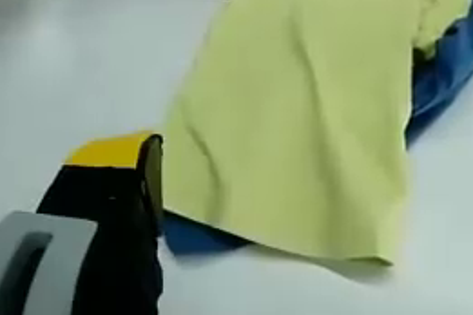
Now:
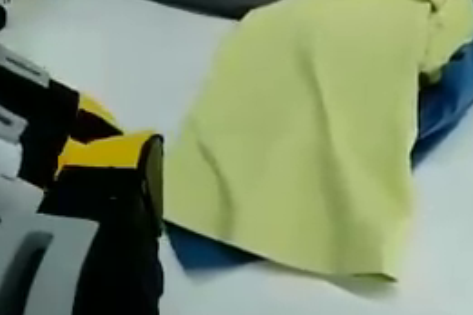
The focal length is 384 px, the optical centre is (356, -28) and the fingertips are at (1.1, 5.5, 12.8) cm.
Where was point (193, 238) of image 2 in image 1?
[183, 223]
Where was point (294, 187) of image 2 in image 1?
[286, 167]
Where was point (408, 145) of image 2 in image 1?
[403, 123]
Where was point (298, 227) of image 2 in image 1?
[290, 208]
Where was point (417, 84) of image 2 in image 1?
[411, 60]
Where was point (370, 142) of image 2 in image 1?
[364, 119]
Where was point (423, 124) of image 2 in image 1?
[417, 100]
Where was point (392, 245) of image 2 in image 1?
[387, 227]
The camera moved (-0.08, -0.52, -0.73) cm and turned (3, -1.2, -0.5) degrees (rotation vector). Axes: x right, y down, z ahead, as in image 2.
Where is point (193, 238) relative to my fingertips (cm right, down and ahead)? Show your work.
Same point in image 1: (183, 223)
Lens distortion: too large to triangulate
Estimated depth ≈ 17.1 cm
Right of the camera ≈ -9.6 cm
Down from the camera ≈ 15.7 cm
Offset = (right, down, depth) - fingertips = (-9.6, 15.7, 17.1) - (1.1, 5.5, 12.8) = (-10.7, 10.2, 4.3) cm
Would the fingertips close on that exact spot? no
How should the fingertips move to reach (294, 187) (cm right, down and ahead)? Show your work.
Same point in image 1: (286, 167)
Lens distortion: too large to triangulate
Estimated depth ≈ 20.4 cm
Right of the camera ≈ -3.7 cm
Down from the camera ≈ 13.0 cm
Offset = (right, down, depth) - fingertips = (-3.7, 13.0, 20.4) - (1.1, 5.5, 12.8) = (-4.8, 7.5, 7.6) cm
Would the fingertips close on that exact spot? no
